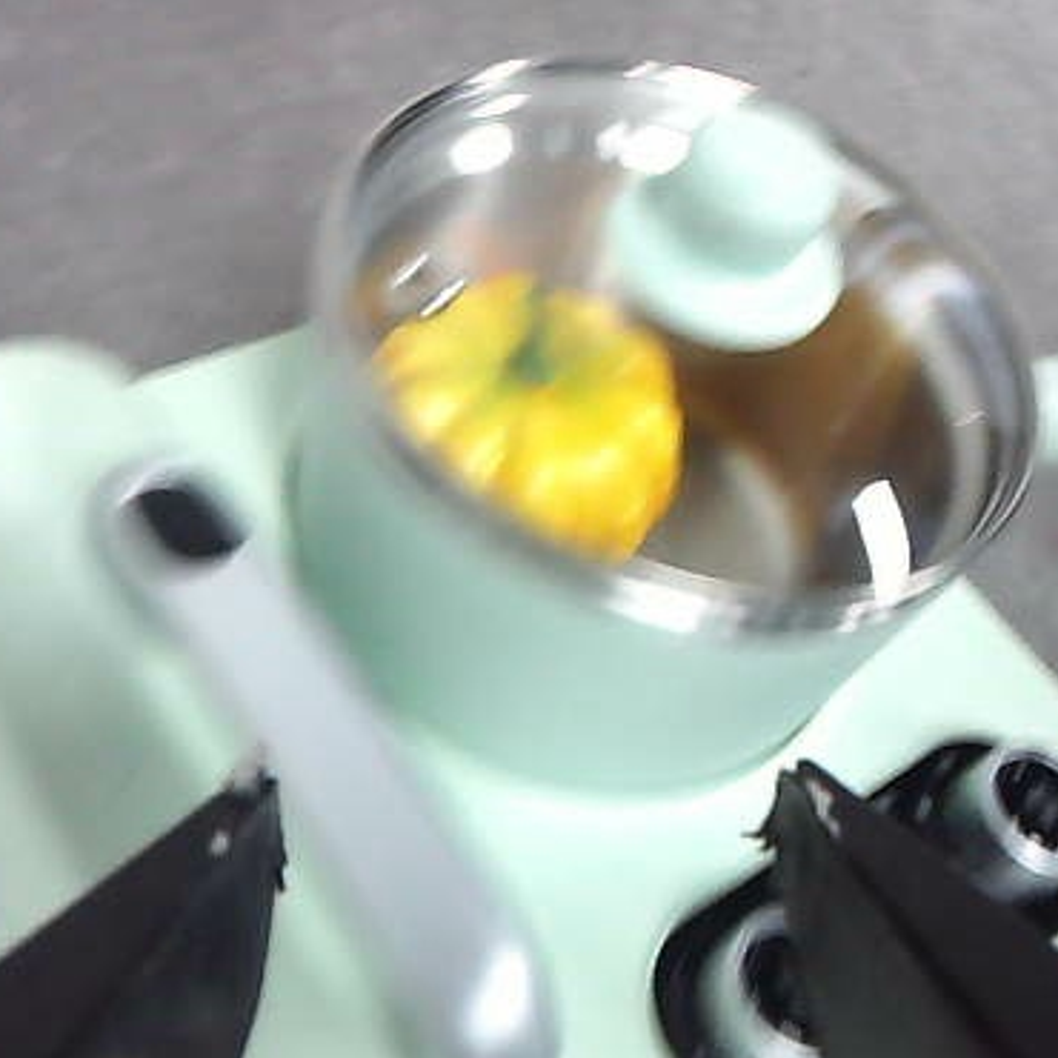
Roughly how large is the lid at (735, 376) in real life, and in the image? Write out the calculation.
True size ≈ 15.3 cm
Endpoints: (368, 151), (989, 533)
Size in pixels = √((989 − 368)² + (533 − 151)²) = 729 px
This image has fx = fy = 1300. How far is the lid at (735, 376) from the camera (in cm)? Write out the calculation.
Distance = focal length × true size ÷ size in pixels = 1300 × 15.3 ÷ 729 = 27.3 cm
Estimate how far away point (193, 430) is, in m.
0.339
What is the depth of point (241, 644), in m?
0.229
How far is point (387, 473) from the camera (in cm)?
25.0
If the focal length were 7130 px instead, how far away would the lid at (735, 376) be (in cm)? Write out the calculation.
Distance = focal length × true size ÷ size in pixels = 7130 × 15.3 ÷ 729 = 149.6 cm
